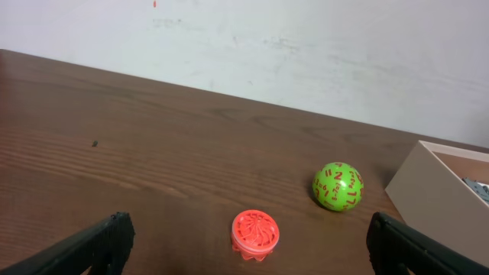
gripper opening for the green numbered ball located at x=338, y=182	64 millimetres.
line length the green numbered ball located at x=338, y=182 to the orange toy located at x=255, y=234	129 millimetres.
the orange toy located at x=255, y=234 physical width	51 millimetres.
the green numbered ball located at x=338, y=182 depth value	316 millimetres.
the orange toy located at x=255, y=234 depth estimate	261 millimetres.
